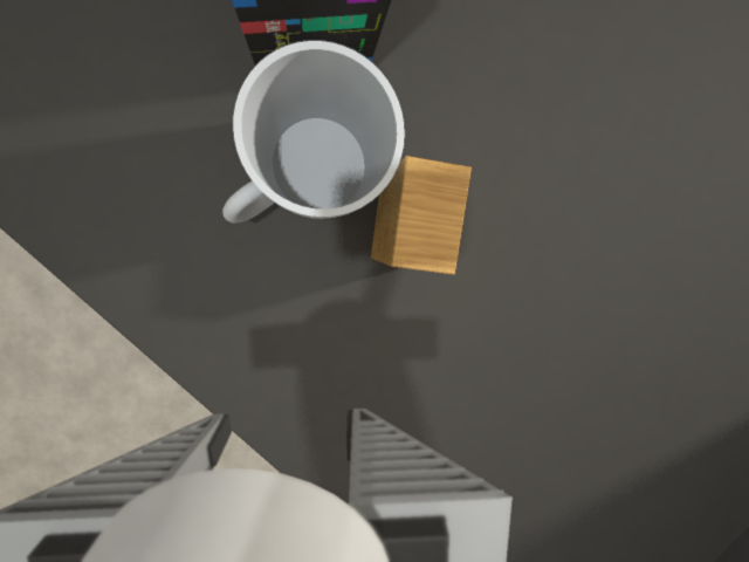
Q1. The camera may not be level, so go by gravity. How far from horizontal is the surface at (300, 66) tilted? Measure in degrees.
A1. Roughly 89 degrees.

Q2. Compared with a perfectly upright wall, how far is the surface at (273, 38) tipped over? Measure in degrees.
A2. Roughly 0 degrees.

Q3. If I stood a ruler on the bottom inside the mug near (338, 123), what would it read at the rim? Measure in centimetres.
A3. Roughly 11.4 cm.

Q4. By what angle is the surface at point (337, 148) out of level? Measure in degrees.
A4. Roughly 0 degrees.

